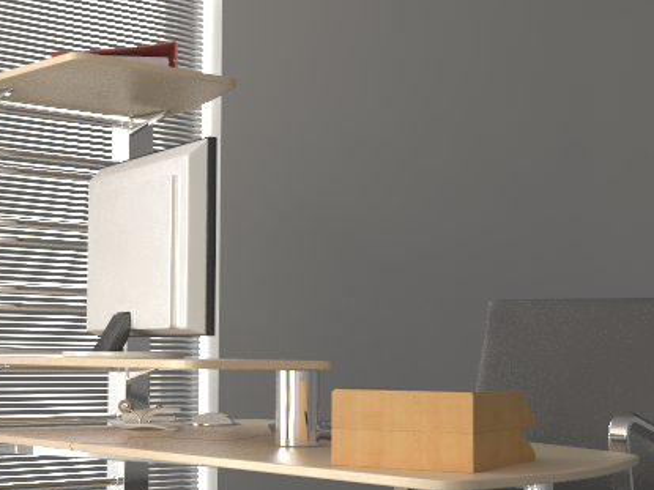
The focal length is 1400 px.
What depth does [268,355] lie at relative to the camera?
4723mm

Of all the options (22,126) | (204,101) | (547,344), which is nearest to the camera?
(204,101)

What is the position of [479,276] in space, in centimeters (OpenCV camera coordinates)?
(59, 12, 551)

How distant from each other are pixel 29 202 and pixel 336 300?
1265 millimetres

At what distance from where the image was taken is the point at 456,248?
5423 mm

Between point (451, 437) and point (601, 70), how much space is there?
4.30 m

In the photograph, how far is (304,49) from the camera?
4.92m

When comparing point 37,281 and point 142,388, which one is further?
point 37,281

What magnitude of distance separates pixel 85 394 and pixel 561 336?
154 cm

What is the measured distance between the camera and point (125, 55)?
9.63 feet

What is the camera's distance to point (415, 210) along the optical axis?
5.27 meters

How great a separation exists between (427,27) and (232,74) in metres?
1.02

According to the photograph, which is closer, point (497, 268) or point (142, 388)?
point (142, 388)

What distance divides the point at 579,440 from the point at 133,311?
1.21 m

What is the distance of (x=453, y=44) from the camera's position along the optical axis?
18.0ft

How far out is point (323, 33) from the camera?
499cm

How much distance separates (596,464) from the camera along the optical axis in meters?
2.29

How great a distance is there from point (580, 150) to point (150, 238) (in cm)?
361

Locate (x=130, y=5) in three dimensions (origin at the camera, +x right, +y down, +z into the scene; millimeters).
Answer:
(-635, -773, 4476)

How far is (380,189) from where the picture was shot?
5149mm

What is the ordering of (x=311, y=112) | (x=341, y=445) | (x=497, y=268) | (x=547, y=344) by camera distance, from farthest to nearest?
(x=497, y=268) → (x=311, y=112) → (x=547, y=344) → (x=341, y=445)

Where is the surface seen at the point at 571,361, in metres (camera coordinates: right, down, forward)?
(0.59, 0.28, 3.48)

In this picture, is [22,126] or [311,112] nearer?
[22,126]
